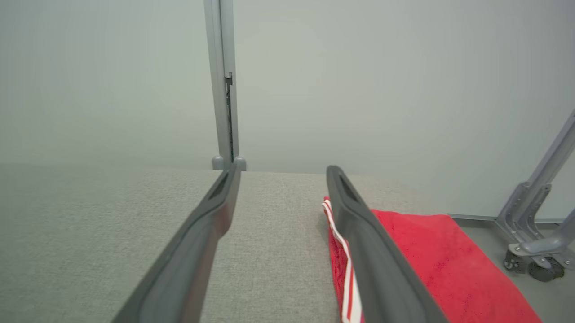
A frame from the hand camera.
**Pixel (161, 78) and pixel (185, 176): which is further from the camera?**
Pixel (161, 78)

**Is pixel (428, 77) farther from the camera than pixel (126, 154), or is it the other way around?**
Pixel (126, 154)

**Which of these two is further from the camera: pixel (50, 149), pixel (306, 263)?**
Pixel (50, 149)

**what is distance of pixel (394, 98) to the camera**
About 61.2 cm

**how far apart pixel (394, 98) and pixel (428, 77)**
About 9.8 cm

